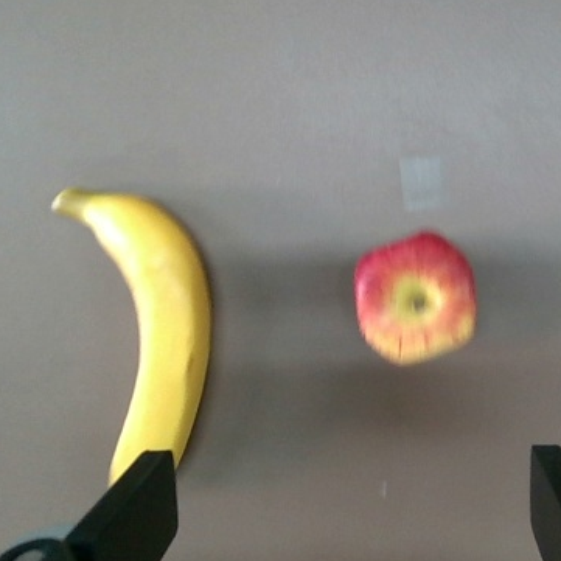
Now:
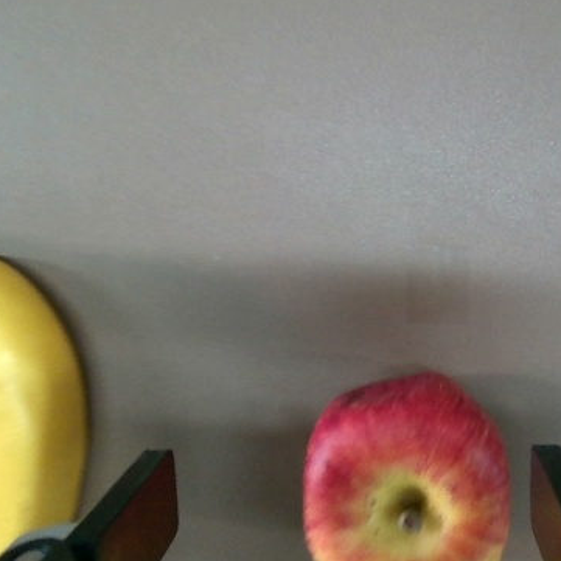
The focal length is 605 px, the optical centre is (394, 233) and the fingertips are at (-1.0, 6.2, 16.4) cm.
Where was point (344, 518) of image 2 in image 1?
[379, 310]
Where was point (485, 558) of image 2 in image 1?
[462, 323]
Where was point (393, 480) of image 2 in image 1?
[405, 285]
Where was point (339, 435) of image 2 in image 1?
[372, 267]
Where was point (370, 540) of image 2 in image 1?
[396, 319]
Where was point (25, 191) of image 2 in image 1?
[150, 153]
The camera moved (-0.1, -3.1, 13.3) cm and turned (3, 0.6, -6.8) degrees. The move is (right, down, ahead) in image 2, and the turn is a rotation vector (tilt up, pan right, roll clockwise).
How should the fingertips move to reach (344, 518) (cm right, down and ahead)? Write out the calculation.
Match in image 1: (379, 310)
Lens distortion: small
Without the rotation = (379, 310) rotated by (-3, -0.6, 6.8) degrees = (362, 340)
Parallax in y = 340 - 518 = -178 px
Pixels from centre = 340 - 233 = 107 px
Depth = (focal length · move down - pixels from centre · move ahead) / parallax = (605 · (-3.1) - 107 · 13.3) / (-178) = (-1875.5 - 1423.1) / (-178) = -3298.6 / (-178) = 18.5 cm
Right of the camera = (x - centre x) · depth / focal length = (344 - 394) · 18.5 / 605 = -1.5 cm
Down from the camera = (y - centre y) · depth / focal length = (518 - 233) · 18.5 / 605 = 8.7 cm
From the fingertips = (right, down, depth) - fingertips = (-1.5, 8.7, 18.5) - (-1.0, 6.2, 16.4) = (-0.5, 2.5, 2.1) cm
Is that point where the fingertips would close? no
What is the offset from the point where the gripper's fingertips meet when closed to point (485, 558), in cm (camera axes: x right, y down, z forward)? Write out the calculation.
Match in image 1: (462, 323)
Lens distortion: small
Without the rotation = (462, 323) rotated by (-3, -0.6, 6.8) degrees = (443, 363)
Parallax in y = 363 - 558 = -195 px
Pixels from centre = 363 - 233 = 130 px
Depth = (focal length · move down - pixels from centre · move ahead) / parallax = (605 · (-3.1) - 130 · 13.3) / (-195) = (-1875.5 - 1729) / (-195) = -3604.5 / (-195) = 18.5 cm
Right of the camera ≈ 2.8 cm
Down from the camera ≈ 10.1 cm
From the fingertips = (right, down, depth) - fingertips = (2.8, 10.1, 18.5) - (-1.0, 6.2, 16.4) = (3.8, 3.9, 2.1) cm
Is that point where the fingertips would close? no
